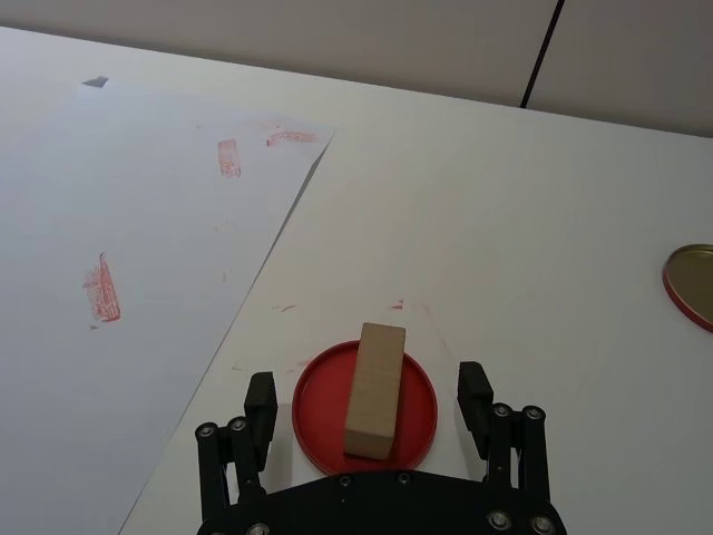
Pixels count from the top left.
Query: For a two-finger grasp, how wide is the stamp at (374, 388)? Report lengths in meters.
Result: It measures about 0.017 meters.
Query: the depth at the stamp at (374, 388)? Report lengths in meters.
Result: Close to 0.163 meters.
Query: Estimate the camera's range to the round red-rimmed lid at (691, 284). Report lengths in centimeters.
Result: Estimated at 24.6 centimeters.
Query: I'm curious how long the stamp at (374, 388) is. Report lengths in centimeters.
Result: I'd put the stamp at (374, 388) at 5.1 centimeters.
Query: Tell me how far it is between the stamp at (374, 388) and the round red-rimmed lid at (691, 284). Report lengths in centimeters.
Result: approx 20.4 centimeters
